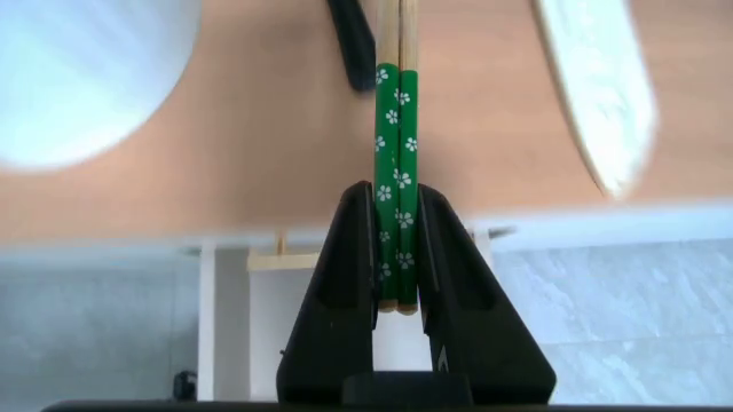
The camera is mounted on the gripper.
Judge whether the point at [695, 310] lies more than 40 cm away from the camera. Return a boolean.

True

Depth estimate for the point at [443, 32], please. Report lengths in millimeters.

Approx. 203 mm

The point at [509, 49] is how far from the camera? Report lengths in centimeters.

Approx. 20 cm

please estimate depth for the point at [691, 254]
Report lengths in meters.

Approx. 0.89 m

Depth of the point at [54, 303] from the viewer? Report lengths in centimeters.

Approx. 88 cm

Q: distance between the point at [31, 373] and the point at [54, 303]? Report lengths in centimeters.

Approx. 17 cm

